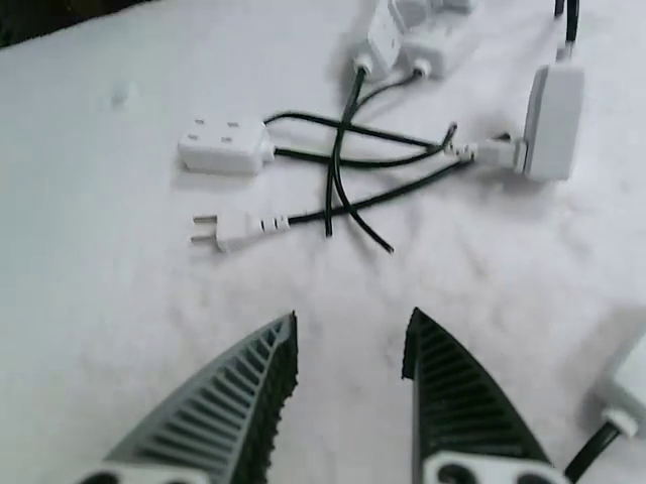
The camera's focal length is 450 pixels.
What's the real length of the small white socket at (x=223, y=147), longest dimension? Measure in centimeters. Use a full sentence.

The object referred to as the small white socket at (x=223, y=147) is roughly 5.5cm long.

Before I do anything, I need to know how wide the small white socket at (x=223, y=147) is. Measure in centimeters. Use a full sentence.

The real width of the small white socket at (x=223, y=147) is roughly 3.0cm.

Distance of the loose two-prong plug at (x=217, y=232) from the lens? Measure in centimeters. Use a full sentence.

The camera sees the loose two-prong plug at (x=217, y=232) at a depth of 23.7cm.

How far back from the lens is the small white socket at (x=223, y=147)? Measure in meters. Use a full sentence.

From the lens, the small white socket at (x=223, y=147) is about 0.259m away.

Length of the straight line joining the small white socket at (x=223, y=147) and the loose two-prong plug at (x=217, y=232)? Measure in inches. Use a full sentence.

The segment joining the small white socket at (x=223, y=147) and the loose two-prong plug at (x=217, y=232) has a length of 2.1in.

